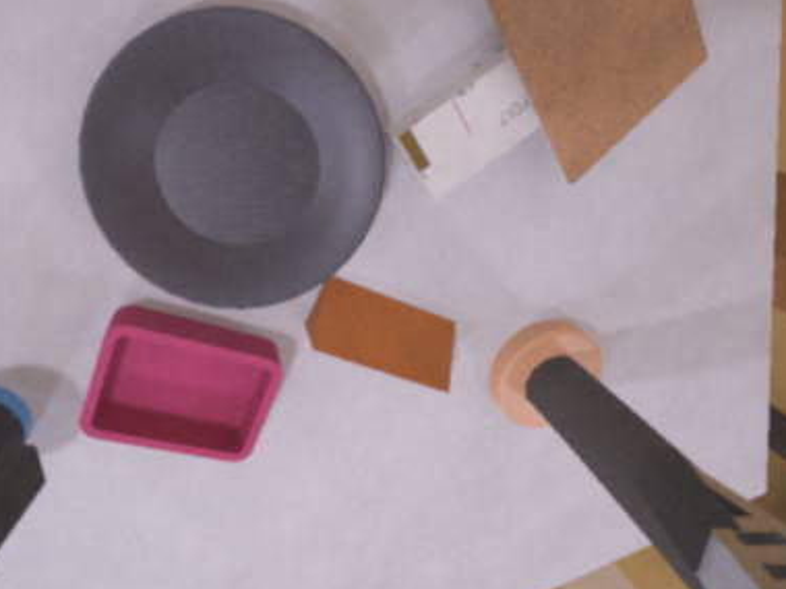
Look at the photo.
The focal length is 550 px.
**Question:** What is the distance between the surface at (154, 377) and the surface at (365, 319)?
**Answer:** 0.147m

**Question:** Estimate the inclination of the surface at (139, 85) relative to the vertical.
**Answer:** 63°

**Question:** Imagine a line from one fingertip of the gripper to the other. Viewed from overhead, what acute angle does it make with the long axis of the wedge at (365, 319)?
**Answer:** 26°

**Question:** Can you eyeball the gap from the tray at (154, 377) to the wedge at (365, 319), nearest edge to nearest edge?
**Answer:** 0.024m

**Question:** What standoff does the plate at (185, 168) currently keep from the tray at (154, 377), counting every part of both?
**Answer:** 0.020m

